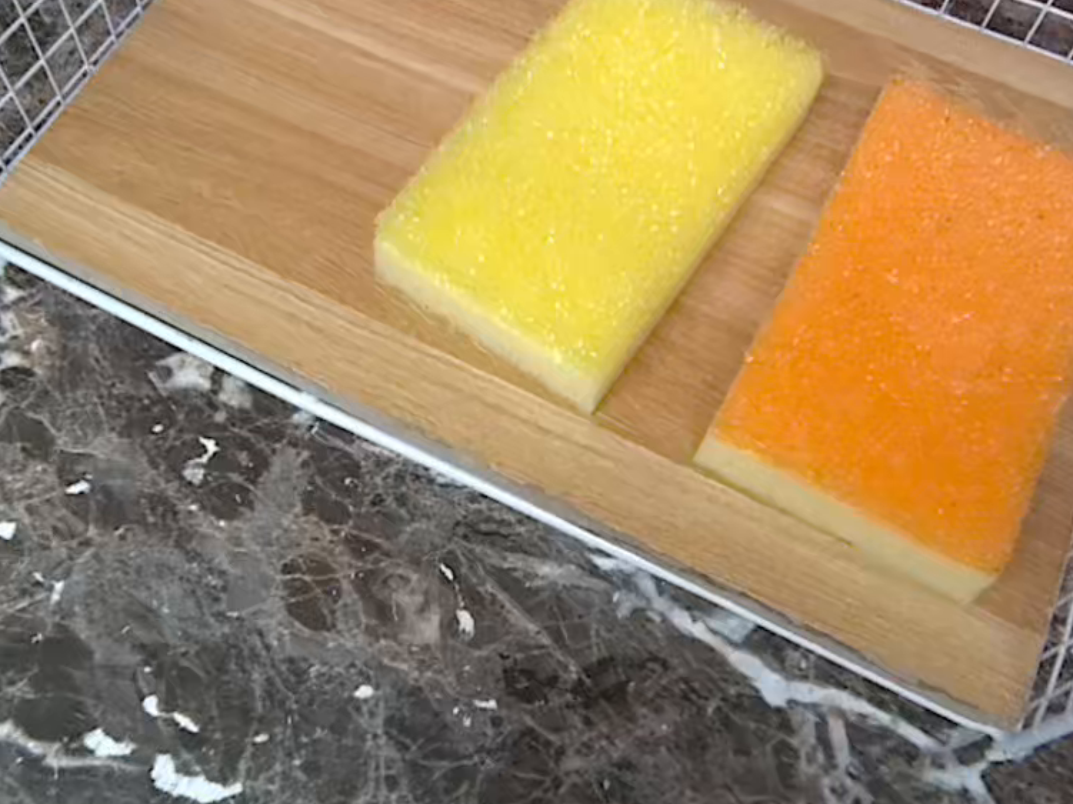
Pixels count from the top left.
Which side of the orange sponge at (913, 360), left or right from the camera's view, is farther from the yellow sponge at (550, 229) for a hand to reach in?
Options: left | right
right
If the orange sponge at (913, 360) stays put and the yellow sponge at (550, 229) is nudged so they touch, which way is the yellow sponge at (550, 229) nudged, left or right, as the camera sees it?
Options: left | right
right
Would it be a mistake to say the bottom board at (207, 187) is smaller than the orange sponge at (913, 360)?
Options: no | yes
yes
